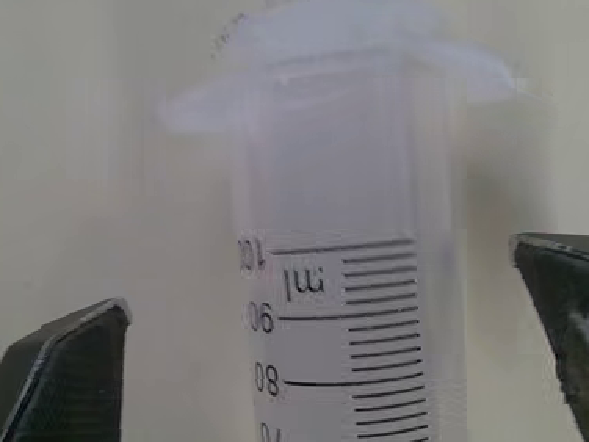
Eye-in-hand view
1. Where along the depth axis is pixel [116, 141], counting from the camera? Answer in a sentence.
It's about 0.129 meters away.
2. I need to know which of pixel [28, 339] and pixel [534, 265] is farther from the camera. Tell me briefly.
Farther: pixel [534, 265]
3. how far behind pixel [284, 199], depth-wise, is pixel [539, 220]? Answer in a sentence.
The gap is 0.025 meters.
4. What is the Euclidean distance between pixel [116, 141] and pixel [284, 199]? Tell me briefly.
Around 0.051 meters.
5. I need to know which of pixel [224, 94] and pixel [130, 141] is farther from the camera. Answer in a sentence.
It's pixel [130, 141].
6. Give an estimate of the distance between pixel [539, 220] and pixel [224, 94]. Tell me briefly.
Just about 0.065 meters.
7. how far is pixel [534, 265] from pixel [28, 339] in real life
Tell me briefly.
Looks like 0.078 meters.
